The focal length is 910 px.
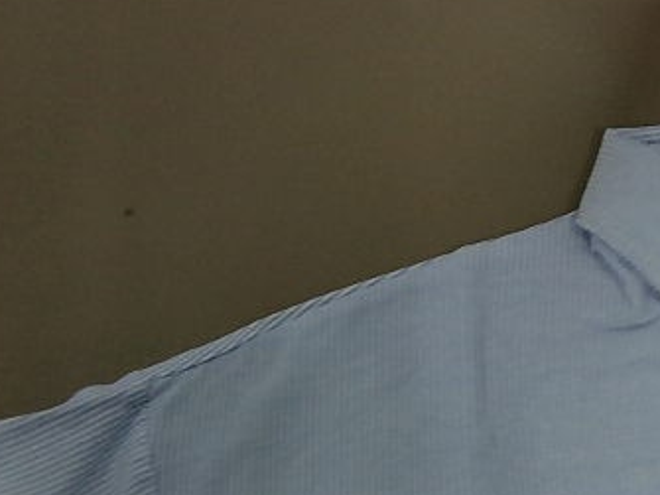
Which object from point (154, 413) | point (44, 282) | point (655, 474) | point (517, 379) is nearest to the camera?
point (655, 474)

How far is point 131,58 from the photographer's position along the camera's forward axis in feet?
1.368

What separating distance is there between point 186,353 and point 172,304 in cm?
2.3

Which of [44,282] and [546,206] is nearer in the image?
[546,206]

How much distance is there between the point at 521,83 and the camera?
1.229 feet

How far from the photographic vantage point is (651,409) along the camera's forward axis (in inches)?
12.24

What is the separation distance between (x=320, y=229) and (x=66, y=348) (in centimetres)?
10.8

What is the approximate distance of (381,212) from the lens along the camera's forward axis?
1.196 ft

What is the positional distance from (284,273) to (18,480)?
0.401 ft

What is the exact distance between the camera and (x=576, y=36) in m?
0.378

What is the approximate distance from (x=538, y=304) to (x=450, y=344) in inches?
1.43

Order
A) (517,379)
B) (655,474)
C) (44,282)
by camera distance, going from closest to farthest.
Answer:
(655,474), (517,379), (44,282)

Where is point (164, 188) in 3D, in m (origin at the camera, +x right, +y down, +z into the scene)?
(-0.067, -0.024, 0.388)

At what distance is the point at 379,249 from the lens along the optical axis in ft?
1.175

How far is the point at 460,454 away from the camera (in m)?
0.318

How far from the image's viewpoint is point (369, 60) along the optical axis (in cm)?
39.3

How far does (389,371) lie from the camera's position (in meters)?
0.336

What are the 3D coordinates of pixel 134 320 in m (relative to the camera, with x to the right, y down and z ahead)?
(-0.075, 0.029, 0.367)

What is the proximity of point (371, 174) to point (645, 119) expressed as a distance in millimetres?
112

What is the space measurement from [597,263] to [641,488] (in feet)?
0.279

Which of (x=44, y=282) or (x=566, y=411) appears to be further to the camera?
(x=44, y=282)

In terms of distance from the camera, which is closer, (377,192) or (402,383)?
(402,383)

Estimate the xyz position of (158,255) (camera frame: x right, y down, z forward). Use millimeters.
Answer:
(-68, 4, 376)
